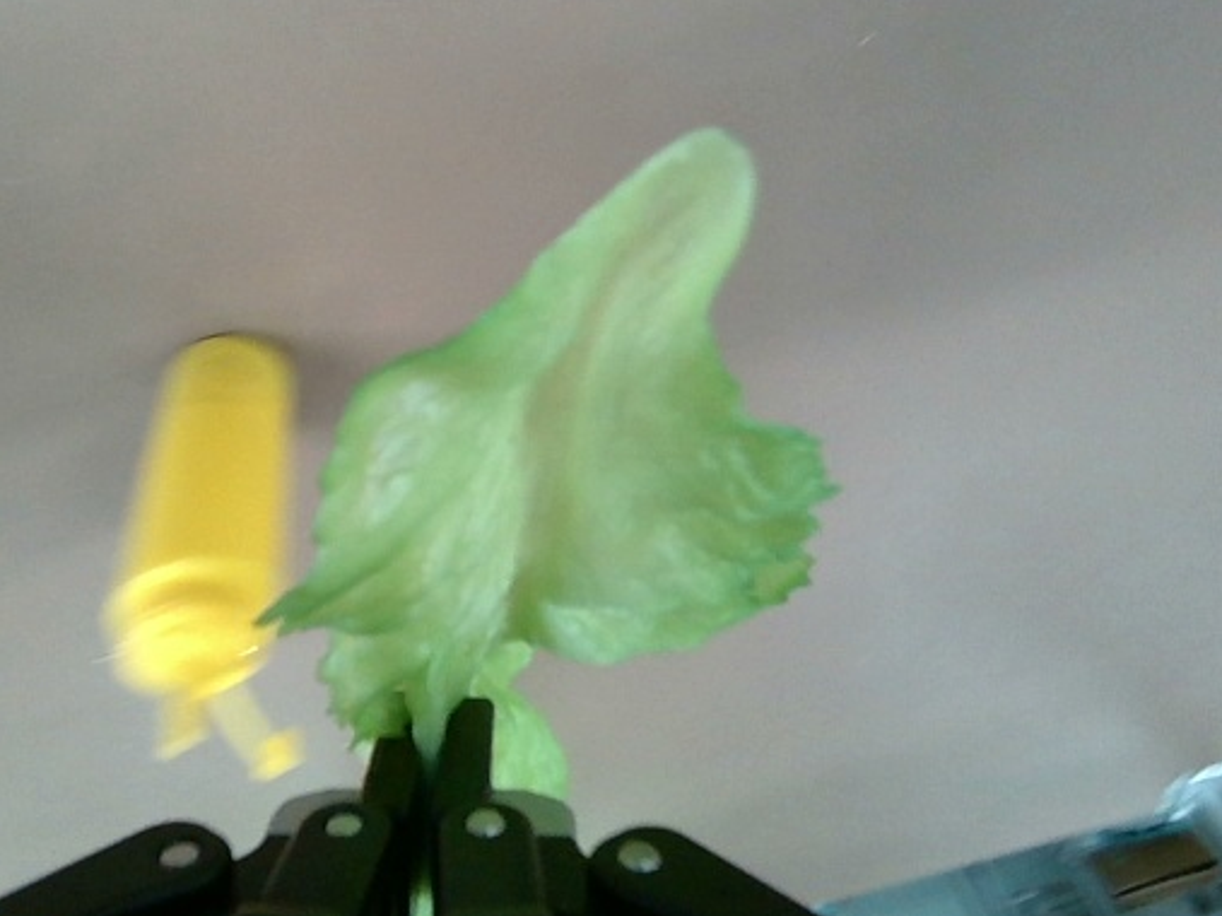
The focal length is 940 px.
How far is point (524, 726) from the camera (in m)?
0.155
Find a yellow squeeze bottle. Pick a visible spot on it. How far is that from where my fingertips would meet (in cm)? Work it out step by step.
Where the fingertips would meet: pixel (443, 755), depth ~ 16.4 cm
Yellow squeeze bottle: pixel (201, 574), depth ~ 27.2 cm
Ahead = object depth - fingertip depth = 27.2 - 16.4 = 10.8 cm
Right of the fingertips ~ -7.8 cm
Down from the fingertips ~ -1.3 cm
Distance = sqrt(ahead**2 + right**2 + down**2) = sqrt(10.8**2 + (-7.8)**2 + (-1.3)**2) = 13.4 cm
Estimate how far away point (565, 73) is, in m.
0.334
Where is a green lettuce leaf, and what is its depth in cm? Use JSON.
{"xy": [555, 483], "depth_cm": 14.2}
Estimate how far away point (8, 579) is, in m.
0.434
